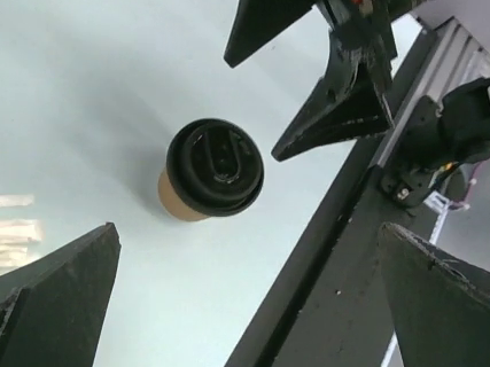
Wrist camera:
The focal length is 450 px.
**How much jaw opening does the black lid located at (214, 158) require? Answer in millimetres. Just the number.**
84

**Could you estimate how far the black lid located at (214, 158) is from the camera? Answer in millimetres. Just the number.**
379

